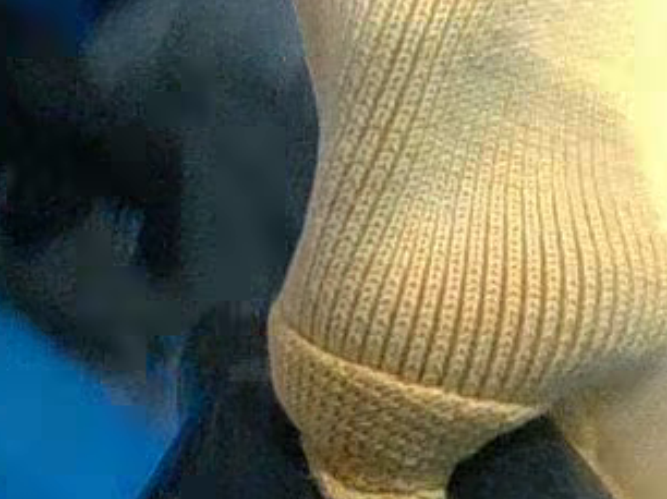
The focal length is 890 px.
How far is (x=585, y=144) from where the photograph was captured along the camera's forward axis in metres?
0.07

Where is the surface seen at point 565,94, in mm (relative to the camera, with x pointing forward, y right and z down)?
(71, 18, -12)

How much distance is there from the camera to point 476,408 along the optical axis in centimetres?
6.2

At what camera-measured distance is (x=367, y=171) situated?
0.213 ft

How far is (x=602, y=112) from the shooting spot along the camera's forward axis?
74 millimetres

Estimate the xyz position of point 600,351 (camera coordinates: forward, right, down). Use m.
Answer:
(0.066, 0.019, 0.008)

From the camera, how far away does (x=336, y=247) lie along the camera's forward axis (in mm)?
64

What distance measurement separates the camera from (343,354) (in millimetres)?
63

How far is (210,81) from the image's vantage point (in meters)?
0.96

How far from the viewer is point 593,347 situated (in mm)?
65

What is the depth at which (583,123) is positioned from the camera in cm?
7.1

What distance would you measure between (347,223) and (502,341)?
0.01m

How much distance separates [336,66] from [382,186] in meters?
0.01

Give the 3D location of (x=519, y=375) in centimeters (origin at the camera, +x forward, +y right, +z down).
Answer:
(6.2, 1.3, 0.9)
